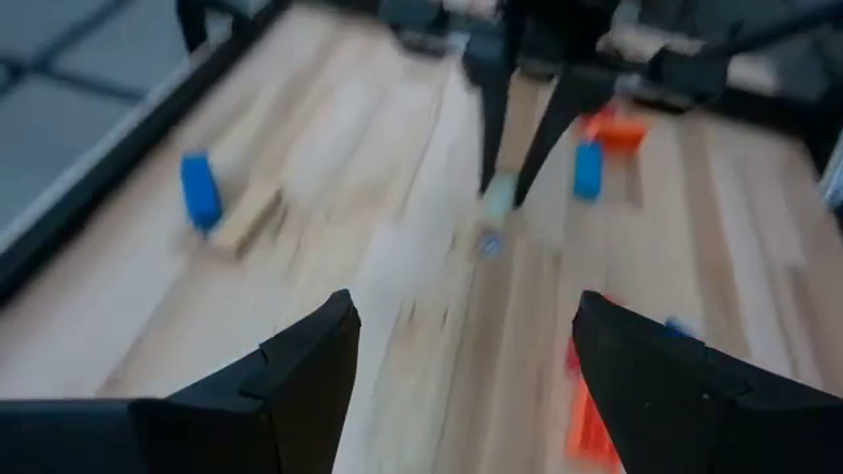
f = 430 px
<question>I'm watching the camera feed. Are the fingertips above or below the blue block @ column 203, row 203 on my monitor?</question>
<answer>Below.</answer>
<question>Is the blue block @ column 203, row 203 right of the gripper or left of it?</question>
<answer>Left.</answer>
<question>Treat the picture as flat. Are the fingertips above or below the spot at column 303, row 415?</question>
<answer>Above.</answer>
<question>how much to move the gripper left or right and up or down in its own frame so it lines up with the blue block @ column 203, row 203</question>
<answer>Left by 7.5 inches / down by 1.3 inches.</answer>
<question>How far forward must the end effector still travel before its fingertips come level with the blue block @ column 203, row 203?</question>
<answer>9.3 inches.</answer>
